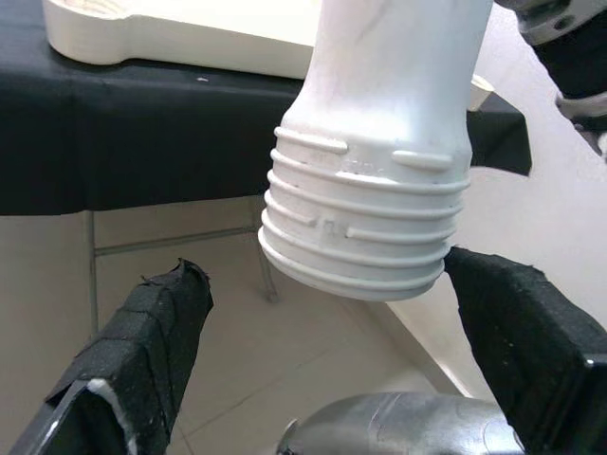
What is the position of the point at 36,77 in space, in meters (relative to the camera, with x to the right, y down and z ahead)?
(-0.186, -0.106, 0.270)

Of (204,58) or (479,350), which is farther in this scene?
(204,58)

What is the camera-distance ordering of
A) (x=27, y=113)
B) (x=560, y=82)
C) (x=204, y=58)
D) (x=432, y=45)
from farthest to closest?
(x=204, y=58) → (x=27, y=113) → (x=560, y=82) → (x=432, y=45)

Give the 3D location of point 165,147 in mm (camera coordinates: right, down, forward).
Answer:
(-122, -72, 342)

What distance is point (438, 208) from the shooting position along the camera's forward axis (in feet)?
0.301

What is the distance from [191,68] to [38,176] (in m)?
0.154

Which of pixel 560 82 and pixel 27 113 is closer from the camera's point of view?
pixel 560 82

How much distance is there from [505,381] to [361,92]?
6.8 centimetres

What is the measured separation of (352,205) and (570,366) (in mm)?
49

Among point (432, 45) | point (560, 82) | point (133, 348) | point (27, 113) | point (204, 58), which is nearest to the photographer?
point (133, 348)

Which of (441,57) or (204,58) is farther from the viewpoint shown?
(204,58)

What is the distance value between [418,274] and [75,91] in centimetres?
29.3

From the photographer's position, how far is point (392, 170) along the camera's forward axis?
0.280ft

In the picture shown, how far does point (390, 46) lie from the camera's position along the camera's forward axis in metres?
0.083

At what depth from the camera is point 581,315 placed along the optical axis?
6.8 cm

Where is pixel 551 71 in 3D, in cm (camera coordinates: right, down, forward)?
(14.4, -9.0, 21.8)

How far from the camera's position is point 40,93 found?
0.272 meters

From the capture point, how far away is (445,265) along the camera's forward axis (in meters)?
0.098

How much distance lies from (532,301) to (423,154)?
37 mm

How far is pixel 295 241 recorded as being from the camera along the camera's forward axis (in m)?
0.094

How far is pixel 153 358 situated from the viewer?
0.068m

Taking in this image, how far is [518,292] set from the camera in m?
0.075

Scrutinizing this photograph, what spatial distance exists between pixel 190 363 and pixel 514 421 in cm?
6.7
